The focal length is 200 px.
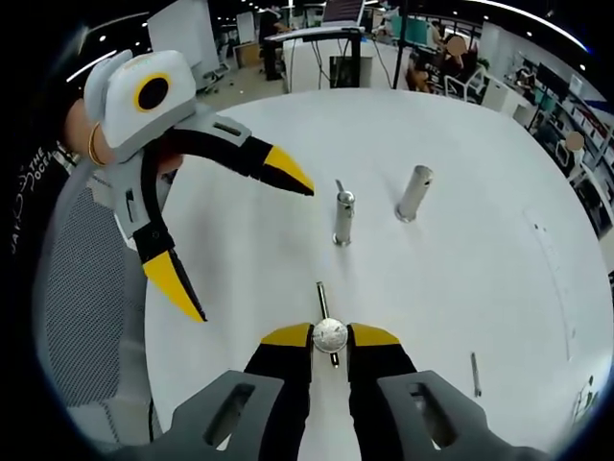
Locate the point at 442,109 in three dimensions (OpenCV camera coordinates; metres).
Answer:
(0.319, -0.323, 0.383)

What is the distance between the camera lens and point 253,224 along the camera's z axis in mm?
216

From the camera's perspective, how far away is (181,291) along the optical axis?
9.4cm

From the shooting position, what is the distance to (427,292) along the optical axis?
169 millimetres

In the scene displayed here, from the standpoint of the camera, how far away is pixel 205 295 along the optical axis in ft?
0.577

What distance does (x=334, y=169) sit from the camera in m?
0.256

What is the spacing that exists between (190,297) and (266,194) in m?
0.166

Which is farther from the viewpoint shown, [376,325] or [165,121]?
[376,325]

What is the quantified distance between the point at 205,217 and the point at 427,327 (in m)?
0.271

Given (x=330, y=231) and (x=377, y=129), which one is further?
(x=377, y=129)

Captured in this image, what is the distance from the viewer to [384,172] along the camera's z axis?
0.252 m

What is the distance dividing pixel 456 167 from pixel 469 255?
0.160m

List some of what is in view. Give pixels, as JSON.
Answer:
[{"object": "cotter pin", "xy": [321, 299]}]

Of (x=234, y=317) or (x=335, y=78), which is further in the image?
(x=335, y=78)

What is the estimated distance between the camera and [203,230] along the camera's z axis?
0.216m

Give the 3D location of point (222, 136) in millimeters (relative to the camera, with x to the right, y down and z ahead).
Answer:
(-75, -76, 132)

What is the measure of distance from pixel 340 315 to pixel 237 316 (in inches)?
3.65

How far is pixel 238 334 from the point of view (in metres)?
0.157
